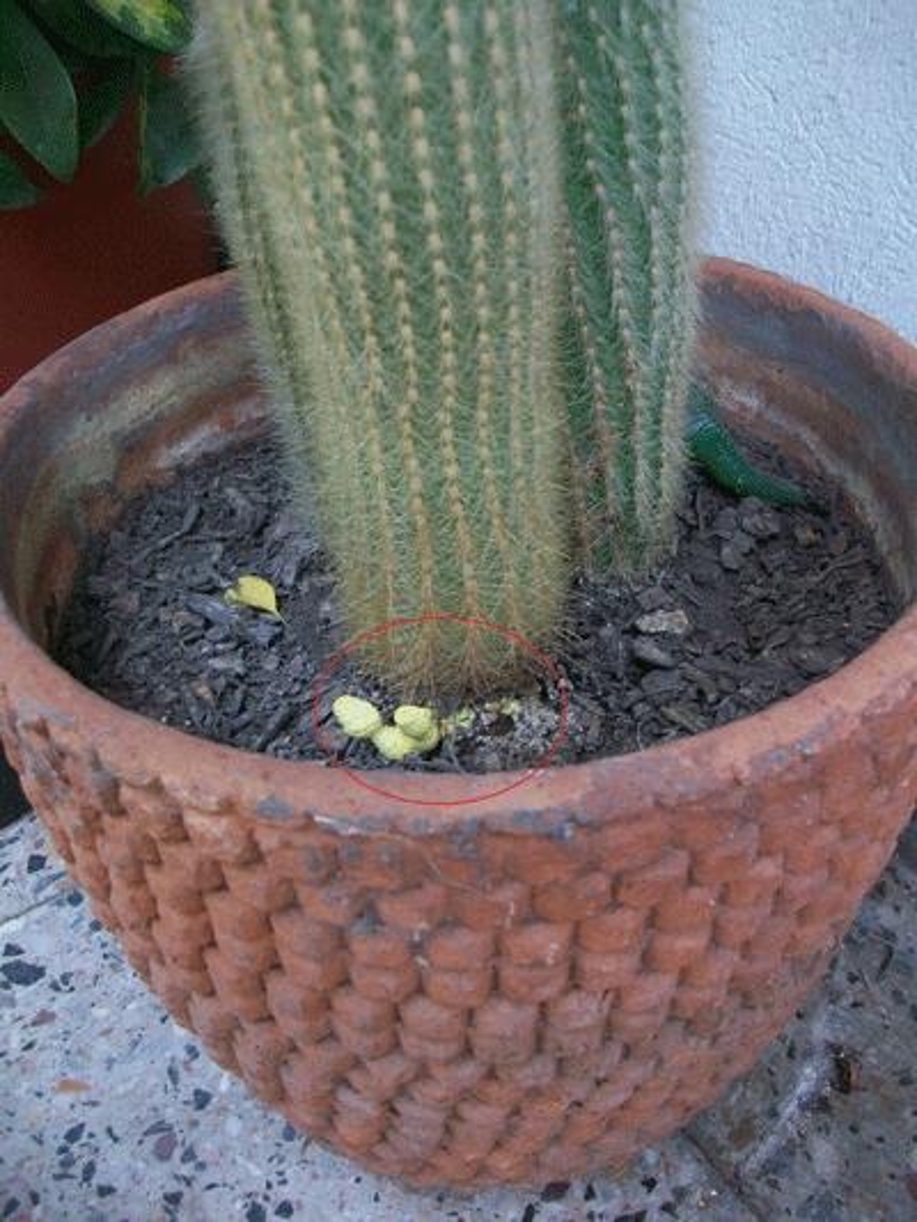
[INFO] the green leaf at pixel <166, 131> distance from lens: 68.5cm.
